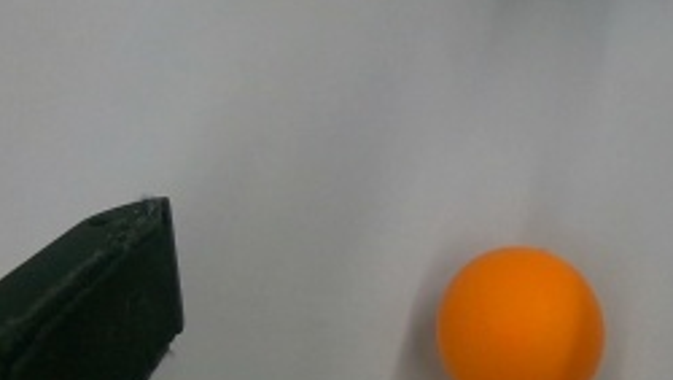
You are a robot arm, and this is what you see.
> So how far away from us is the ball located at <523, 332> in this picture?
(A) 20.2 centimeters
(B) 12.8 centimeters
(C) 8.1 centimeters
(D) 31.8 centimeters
(B) 12.8 centimeters
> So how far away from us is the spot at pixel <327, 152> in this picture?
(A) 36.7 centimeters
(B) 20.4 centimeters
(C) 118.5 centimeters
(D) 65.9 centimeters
(B) 20.4 centimeters
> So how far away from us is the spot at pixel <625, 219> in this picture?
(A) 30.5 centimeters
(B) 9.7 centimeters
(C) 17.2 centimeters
(C) 17.2 centimeters
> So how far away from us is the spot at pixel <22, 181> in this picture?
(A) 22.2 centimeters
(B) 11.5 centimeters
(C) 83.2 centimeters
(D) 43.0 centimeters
(A) 22.2 centimeters
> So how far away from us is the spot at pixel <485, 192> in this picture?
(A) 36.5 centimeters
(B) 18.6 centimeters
(B) 18.6 centimeters
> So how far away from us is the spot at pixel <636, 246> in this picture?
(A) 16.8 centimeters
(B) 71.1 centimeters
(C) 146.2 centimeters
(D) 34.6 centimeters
(A) 16.8 centimeters
